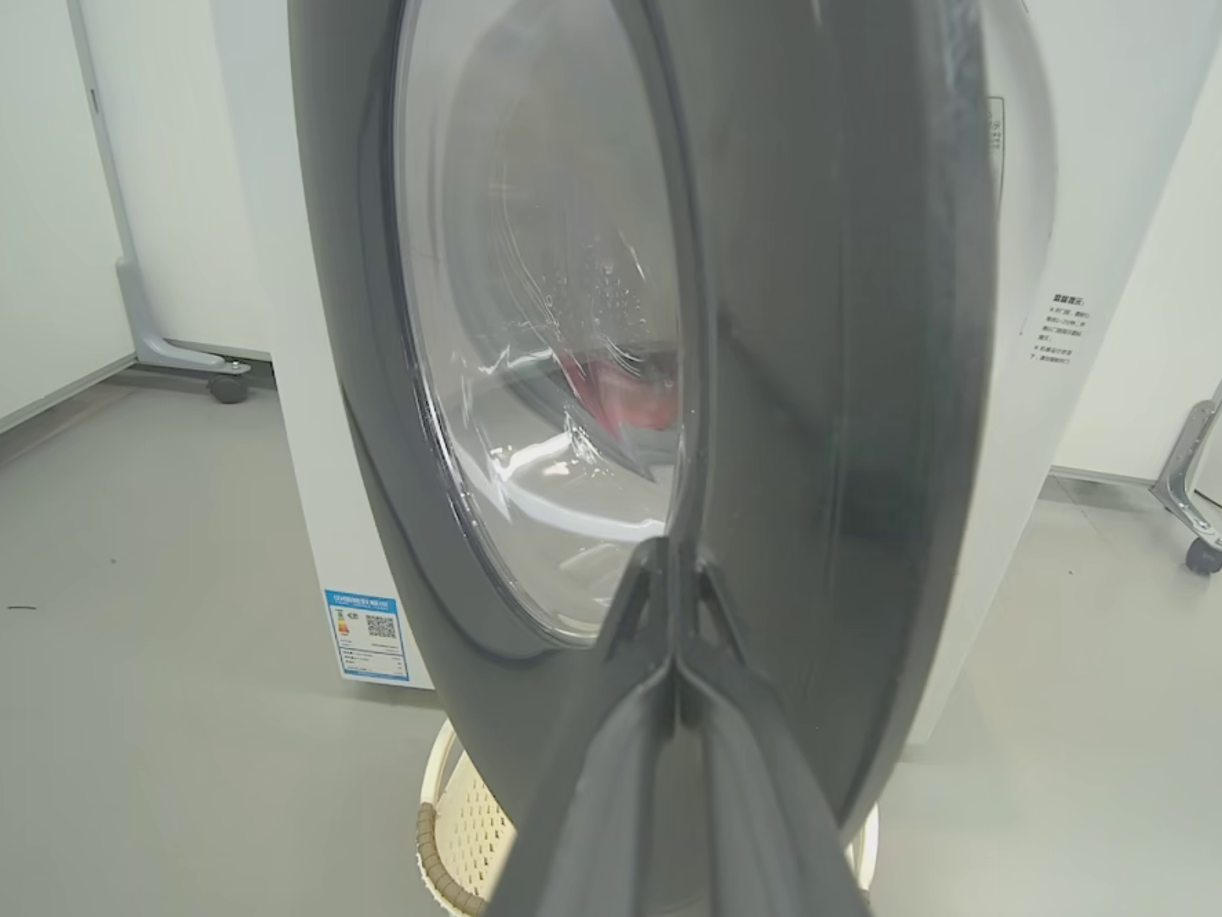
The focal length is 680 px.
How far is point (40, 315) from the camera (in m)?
0.83
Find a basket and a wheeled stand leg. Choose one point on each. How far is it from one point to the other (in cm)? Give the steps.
Basket: pixel (462, 823), depth ~ 42.8 cm
Wheeled stand leg: pixel (1204, 559), depth ~ 95.9 cm
Difference across the image ~ 91.9 cm
Depth difference = 95.9 - 42.8 = 53.1 cm
Total distance = sqrt(difference across the image**2 + depth difference**2) = sqrt(91.9**2 + 53.1**2) = 106.1 cm
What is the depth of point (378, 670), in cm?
59.8
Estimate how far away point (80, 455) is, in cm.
88.7
